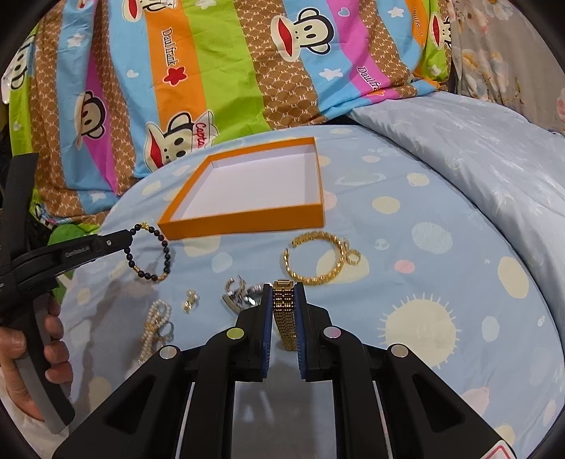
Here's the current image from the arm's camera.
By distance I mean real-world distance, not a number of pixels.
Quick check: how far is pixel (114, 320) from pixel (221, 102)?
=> ~20.9 inches.
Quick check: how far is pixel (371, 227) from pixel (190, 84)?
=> ~22.8 inches.
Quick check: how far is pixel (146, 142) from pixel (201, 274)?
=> ~19.1 inches.
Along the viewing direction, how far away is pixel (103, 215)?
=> ~19.8 inches.
